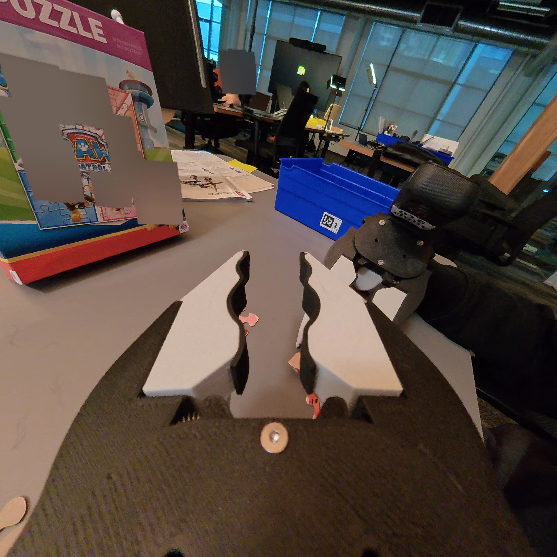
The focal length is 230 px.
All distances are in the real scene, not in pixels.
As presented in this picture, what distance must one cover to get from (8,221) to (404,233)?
1.119 feet

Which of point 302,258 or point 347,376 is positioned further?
point 302,258

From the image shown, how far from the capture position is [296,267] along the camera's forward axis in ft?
1.196

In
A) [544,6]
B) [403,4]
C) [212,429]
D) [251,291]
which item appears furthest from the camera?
[403,4]

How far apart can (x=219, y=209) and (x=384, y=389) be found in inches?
17.31

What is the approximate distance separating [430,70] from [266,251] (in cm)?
691.2

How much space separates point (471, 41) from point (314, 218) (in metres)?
6.799

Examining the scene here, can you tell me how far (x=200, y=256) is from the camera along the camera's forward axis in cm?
32.1

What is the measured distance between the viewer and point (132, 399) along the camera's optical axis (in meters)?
0.061

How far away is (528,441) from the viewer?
30.2 cm

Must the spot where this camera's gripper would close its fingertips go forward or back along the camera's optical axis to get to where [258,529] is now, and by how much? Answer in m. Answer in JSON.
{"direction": "back", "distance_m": 0.114}

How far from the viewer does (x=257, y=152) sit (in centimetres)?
230.5

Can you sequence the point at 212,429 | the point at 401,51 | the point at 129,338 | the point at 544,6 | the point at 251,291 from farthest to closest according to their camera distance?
1. the point at 401,51
2. the point at 544,6
3. the point at 251,291
4. the point at 129,338
5. the point at 212,429

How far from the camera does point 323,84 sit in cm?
460.6

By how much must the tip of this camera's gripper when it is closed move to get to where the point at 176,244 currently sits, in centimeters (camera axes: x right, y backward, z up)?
(-14.2, -17.3, 3.2)

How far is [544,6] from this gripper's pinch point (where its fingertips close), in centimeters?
586.4

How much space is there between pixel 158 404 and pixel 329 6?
7.258 metres

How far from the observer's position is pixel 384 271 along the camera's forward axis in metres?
0.227

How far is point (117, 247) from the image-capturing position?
256mm

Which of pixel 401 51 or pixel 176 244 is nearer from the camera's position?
pixel 176 244

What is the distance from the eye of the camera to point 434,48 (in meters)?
4.663

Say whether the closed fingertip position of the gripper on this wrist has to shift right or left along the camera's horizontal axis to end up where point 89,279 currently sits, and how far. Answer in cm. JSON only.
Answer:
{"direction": "left", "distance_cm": 19.4}

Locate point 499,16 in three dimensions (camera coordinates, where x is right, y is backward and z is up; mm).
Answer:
(3448, -3638, 4076)

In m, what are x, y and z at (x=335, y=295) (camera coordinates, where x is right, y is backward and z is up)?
(0.024, -0.098, -0.007)

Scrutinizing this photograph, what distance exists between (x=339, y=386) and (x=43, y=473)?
0.179 meters

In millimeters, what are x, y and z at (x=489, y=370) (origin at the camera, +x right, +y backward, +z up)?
(290, -322, -127)

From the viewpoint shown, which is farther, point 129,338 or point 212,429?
point 129,338
